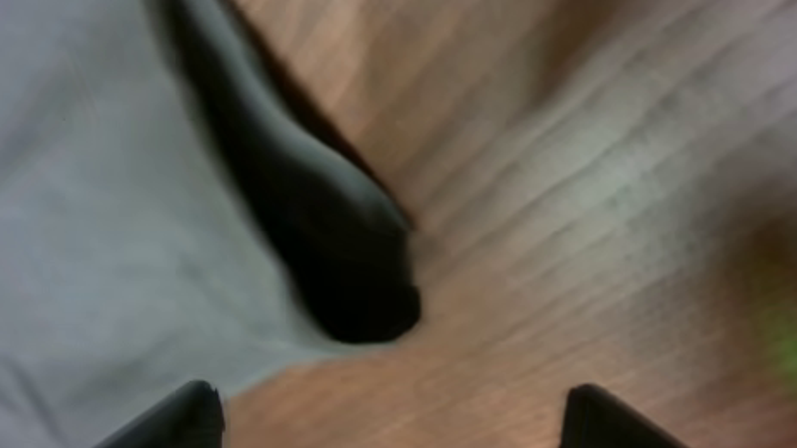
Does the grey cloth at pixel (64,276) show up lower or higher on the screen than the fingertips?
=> higher
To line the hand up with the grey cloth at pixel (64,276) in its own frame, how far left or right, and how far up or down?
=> left by 11.5 cm; down by 3.2 cm
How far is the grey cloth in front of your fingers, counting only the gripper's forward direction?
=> about 9.5 cm
